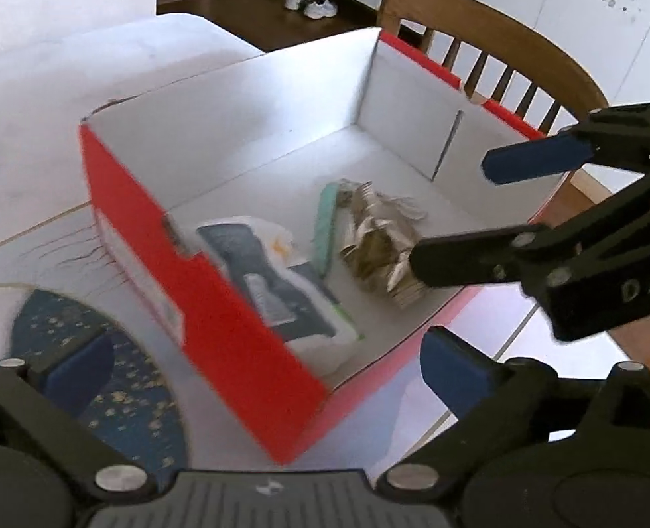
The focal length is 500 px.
Operator: Does the camera see the crumpled gold foil bag seen at column 379, row 235 from a shorter distance than the red cardboard box seen at column 206, row 275?
Robot: no
Operator: Does the camera see the teal strip seen at column 325, row 222 from a shorter distance than the surface at column 153, row 77?
Robot: yes
Operator: Does the camera see the surface at column 151, row 284 from a shorter distance than the surface at column 398, row 102?
Robot: yes
Operator: Does the camera see the surface at column 28, row 389 from a shorter distance than the surface at column 272, row 454?
Robot: yes
Operator: Does the camera see the surface at column 343, row 191 from a shorter distance than the surface at column 44, row 307?
Robot: no
Operator: Straight-line distance, the surface at column 28, row 389 to the teal strip seen at column 325, row 222? Roughly is fine.
Robot: My estimate is 0.32 m.
Operator: For the log: distance between the red cardboard box seen at column 206, row 275 and the surface at column 153, row 77? Roughly is fine.
Robot: Best guess: 0.36 m.
